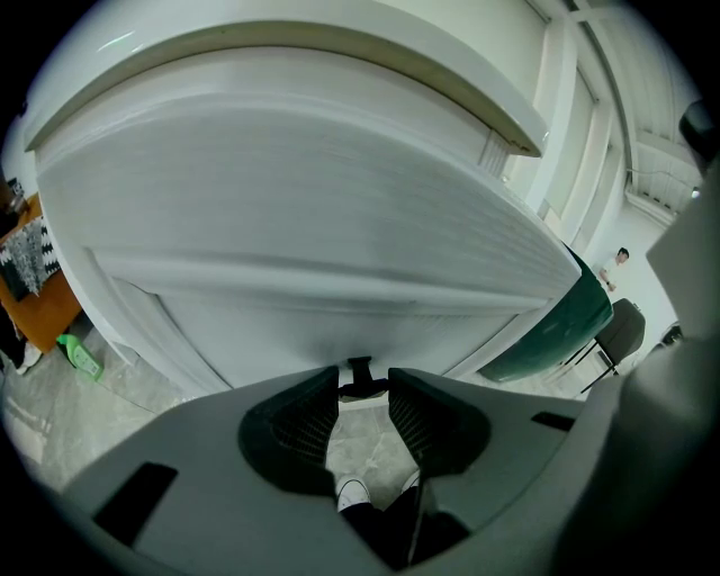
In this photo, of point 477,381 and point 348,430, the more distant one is point 477,381.
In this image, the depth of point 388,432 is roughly 42 cm.
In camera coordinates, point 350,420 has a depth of 43 cm.
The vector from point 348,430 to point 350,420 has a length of 3 cm.
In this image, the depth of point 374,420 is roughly 44 cm.
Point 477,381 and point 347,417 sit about 66 cm from each other.
